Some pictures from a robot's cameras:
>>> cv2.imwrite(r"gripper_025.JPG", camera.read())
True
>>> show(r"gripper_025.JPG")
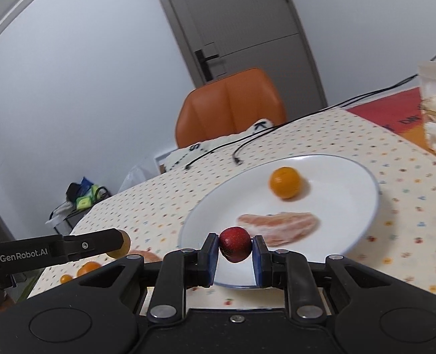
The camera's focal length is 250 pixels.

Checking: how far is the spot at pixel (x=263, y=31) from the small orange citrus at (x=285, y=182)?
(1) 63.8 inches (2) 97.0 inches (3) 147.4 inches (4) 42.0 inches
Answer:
1
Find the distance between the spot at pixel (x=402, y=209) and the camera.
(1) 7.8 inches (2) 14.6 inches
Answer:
1
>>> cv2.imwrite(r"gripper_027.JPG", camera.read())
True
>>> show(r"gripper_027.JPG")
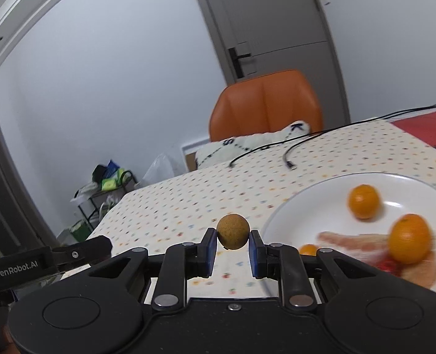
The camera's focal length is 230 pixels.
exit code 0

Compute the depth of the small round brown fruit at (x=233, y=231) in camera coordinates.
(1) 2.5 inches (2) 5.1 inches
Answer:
2
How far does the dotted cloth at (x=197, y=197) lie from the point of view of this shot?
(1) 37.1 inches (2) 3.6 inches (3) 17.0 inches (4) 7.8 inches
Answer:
3
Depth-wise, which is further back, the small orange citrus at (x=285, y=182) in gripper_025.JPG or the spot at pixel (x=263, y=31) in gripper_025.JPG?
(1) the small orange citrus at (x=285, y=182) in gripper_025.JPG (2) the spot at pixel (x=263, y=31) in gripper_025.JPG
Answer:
2
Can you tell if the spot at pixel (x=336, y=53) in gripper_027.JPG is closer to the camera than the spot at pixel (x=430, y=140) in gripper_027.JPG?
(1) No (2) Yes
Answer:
1
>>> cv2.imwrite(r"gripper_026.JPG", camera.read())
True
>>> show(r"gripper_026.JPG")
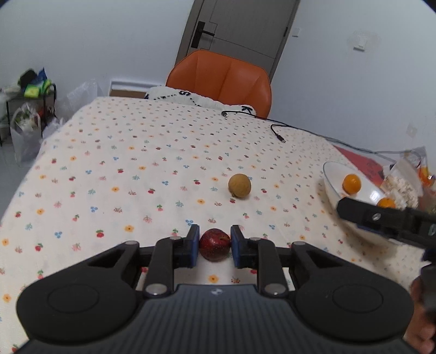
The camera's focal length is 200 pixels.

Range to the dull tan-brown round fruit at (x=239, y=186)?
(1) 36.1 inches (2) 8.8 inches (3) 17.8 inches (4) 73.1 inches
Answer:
2
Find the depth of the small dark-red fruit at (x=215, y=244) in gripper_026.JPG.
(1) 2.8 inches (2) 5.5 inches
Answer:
2
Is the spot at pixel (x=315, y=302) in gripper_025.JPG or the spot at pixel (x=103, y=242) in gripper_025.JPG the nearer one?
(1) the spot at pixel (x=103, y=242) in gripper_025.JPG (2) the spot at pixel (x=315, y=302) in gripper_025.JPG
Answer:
2
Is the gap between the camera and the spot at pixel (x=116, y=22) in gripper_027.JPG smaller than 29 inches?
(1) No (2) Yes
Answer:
1
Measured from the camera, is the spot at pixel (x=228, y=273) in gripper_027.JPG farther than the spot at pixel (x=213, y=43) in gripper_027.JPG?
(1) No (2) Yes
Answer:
1
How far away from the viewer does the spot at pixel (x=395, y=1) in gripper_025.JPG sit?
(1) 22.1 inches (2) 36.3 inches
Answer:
1
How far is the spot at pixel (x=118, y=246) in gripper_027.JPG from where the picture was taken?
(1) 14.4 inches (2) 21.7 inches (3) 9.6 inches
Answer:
1
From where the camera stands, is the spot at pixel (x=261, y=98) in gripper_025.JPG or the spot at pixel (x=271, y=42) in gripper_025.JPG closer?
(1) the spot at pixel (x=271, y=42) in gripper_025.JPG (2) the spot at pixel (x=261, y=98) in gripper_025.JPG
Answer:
2
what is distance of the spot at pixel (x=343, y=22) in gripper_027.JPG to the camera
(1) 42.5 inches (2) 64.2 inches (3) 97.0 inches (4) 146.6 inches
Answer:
1
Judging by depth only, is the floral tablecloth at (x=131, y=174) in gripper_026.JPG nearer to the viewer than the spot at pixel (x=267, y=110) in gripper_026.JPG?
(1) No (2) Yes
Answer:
2
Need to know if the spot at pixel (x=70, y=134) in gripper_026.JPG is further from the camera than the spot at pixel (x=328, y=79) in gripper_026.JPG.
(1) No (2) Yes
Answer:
1
